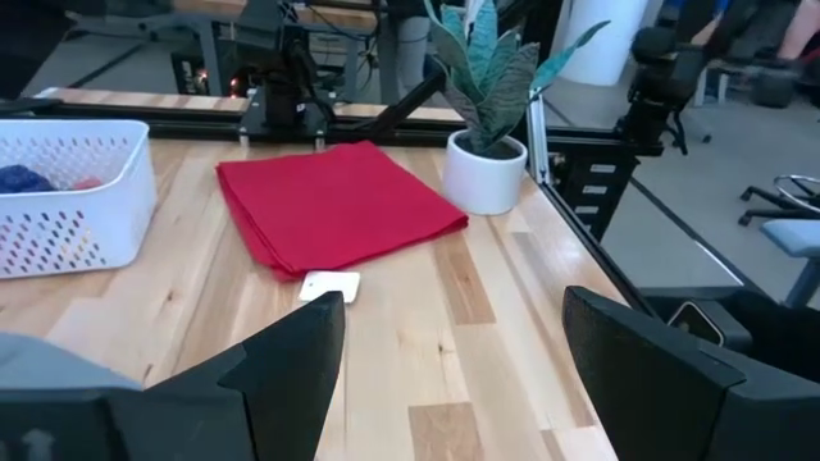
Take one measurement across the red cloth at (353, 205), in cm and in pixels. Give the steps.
Real size ≈ 23.2 cm
Endpoints: (236, 224), (436, 193)
Size in pixels = sqrt((436 - 236)^2 + (224 - 193)^2) = 202 px
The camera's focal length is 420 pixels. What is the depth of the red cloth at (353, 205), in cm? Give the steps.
Depth = focal length * real size / size in pixels = 420 * 23.2 / 202 = 48.2 cm
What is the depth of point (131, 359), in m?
0.30
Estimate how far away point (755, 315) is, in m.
0.77
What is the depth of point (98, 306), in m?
0.33
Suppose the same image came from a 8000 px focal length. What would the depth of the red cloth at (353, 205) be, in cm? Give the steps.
Depth = focal length * real size / size in pixels = 8000 * 23.2 / 202 = 918.8 cm
